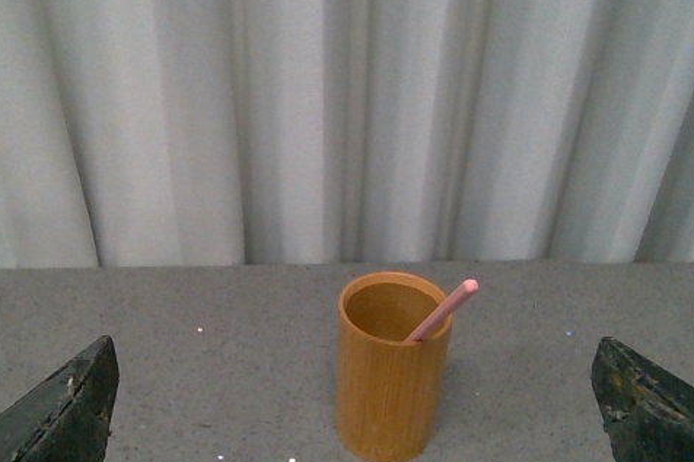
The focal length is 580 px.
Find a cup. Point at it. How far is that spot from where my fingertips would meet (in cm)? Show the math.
Where the fingertips would meet: pixel (340, 351), depth ≈ 10.0 cm
Cup: pixel (390, 378), depth ≈ 39.9 cm
Forward = object depth − fingertip depth = 39.9 − 10.0 = 29.9 cm
Right of the fingertips ≈ 5.7 cm
Down from the fingertips ≈ 8.5 cm
Total distance = √(forward² + right² + down²) = √(29.9² + 5.7² + 8.5²) = 31.6 cm
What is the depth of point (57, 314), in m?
0.601
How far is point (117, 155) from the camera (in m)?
0.622
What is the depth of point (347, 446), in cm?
46.1
